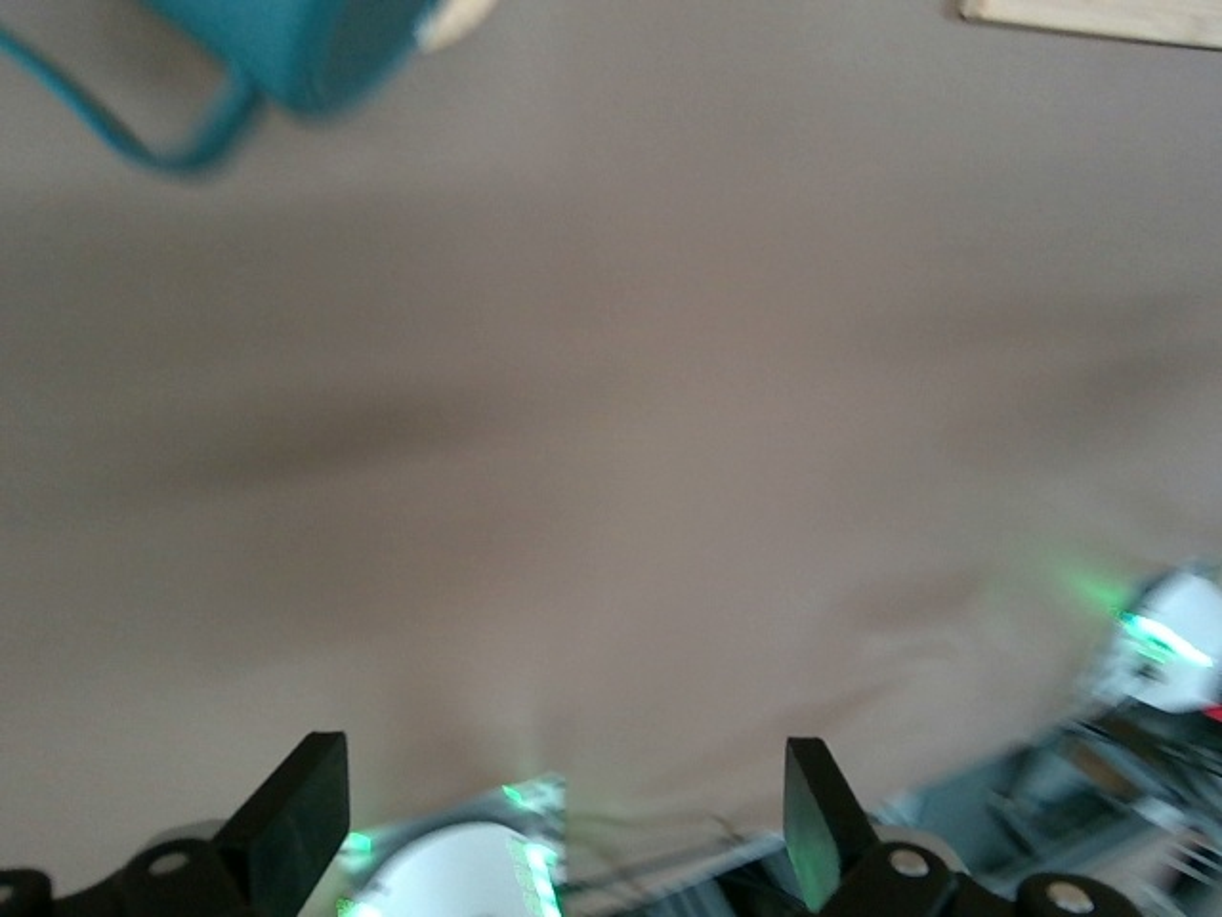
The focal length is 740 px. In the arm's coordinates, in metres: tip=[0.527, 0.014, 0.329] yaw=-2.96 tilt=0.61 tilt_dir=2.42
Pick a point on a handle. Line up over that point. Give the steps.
Handle: pixel (239, 100)
Going straight down, the gripper lands at: (365, 302)
Gap right in the image ≈ -0.039 m
Gap up in the image ≈ 0.108 m
Image right, in the arm's axes = (cos(yaw), sin(yaw)) = (cos(-2.96), sin(-2.96)) = (-0.984, -0.181)
Image up, in the arm's axes = (-sin(yaw), cos(yaw)) = (0.181, -0.984)
Move = gap right · image right + gap up · image up = -0.039 · (-0.984, -0.181) + 0.108 · (0.181, -0.984) = (0.058, -0.099) m
New position = tip + move = (0.527, 0.014) + (0.058, -0.099) = (0.585, -0.085) m
Distance to move = √(0.058² + (-0.099)²) = 0.115 m
Lined up before moving (within 0.02 m)? 0.115 ≥ 0.02, so no
